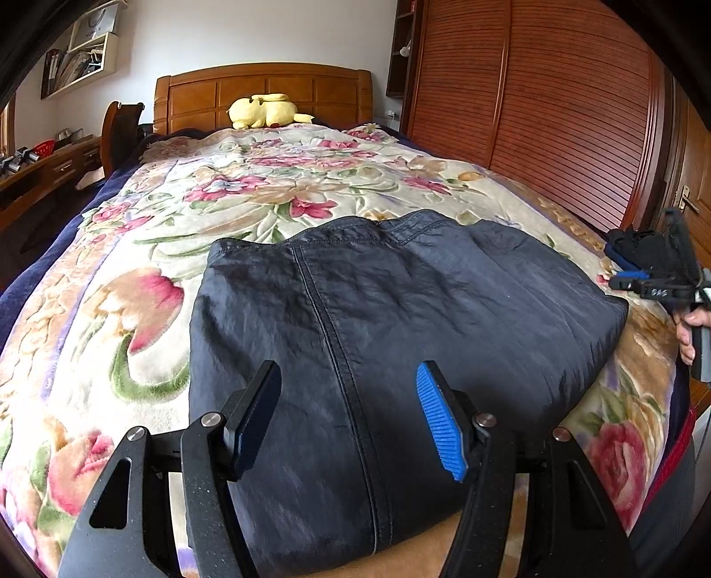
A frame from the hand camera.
the camera and the floral blanket at 249,200 less than 8 inches apart? Write 1 for yes and 0 for no. 0
Order the dark navy garment at 400,320 and the wooden headboard at 267,89 by distance to the camera: which is closest? the dark navy garment
Where along the depth axis is the yellow plush toy at 267,111, counting from the camera? 44.2 inches
What is the depth value of the spot at pixel 379,329? 7.2 inches
How far is the spot at pixel 423,134 from me, looking through this camera? 48.9 inches
is the spot at pixel 559,231 more distant from the lens than the spot at pixel 481,346
Write 1 for yes and 0 for no. 1
How far back from the lens is the spot at pixel 209,431? 2.6 inches
please estimate depth for the spot at pixel 360,112 56.6 inches
